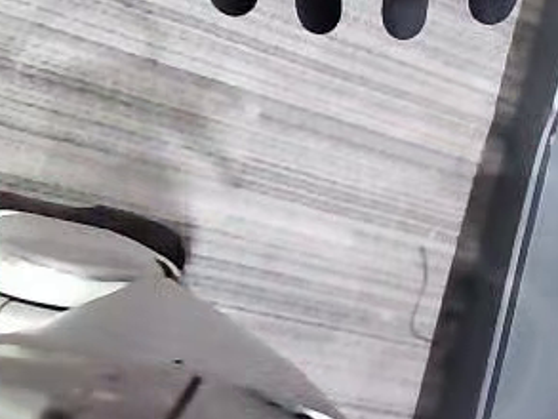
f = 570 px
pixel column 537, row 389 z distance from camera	51.4 centimetres.
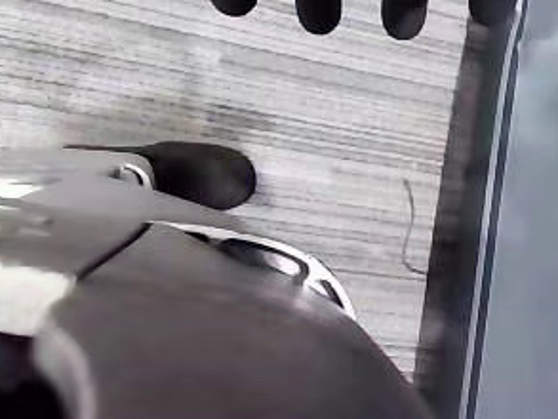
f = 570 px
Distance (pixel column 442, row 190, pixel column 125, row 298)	55.0 centimetres.
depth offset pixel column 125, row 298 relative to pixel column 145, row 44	-46.0 centimetres.
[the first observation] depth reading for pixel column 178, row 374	18.1 centimetres.
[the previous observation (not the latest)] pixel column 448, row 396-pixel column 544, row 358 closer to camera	Pixel column 544, row 358.
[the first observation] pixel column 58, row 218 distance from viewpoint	57.3 centimetres.
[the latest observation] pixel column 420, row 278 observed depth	62.4 centimetres.
